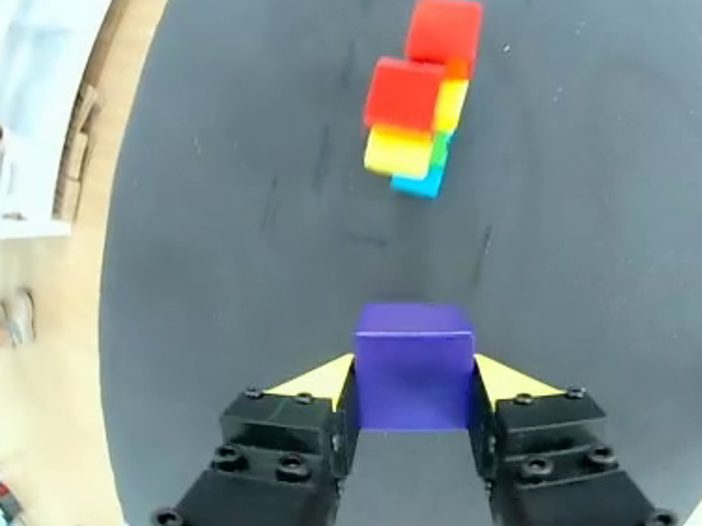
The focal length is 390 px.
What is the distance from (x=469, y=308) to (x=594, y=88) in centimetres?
19.5

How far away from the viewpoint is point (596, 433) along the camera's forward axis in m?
0.067

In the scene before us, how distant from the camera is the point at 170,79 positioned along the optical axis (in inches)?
12.26

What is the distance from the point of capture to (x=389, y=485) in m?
0.311

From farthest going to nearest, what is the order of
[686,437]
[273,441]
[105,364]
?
[105,364] → [686,437] → [273,441]

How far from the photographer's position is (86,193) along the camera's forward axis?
1263 mm

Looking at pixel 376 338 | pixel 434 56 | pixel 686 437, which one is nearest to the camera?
pixel 376 338

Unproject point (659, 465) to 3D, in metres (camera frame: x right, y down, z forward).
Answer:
(0.279, 0.211, 0.252)

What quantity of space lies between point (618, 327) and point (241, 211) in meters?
0.313

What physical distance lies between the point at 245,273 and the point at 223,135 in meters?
0.115

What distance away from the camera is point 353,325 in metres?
0.298

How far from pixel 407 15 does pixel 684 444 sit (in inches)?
18.34

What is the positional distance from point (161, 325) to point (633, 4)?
514mm

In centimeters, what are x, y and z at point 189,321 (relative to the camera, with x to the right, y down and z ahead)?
(-14.7, 5.6, 33.3)

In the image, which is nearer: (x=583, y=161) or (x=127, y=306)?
(x=583, y=161)

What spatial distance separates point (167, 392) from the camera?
13.84 inches

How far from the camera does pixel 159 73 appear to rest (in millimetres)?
314

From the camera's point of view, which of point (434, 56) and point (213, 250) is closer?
point (434, 56)

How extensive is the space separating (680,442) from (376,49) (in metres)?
0.451

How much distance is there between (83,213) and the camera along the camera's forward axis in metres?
1.279

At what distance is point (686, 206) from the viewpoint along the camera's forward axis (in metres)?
0.225

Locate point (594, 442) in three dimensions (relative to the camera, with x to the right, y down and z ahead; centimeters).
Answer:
(4.9, 4.1, 6.6)

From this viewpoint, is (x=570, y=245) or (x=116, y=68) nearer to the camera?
(x=570, y=245)
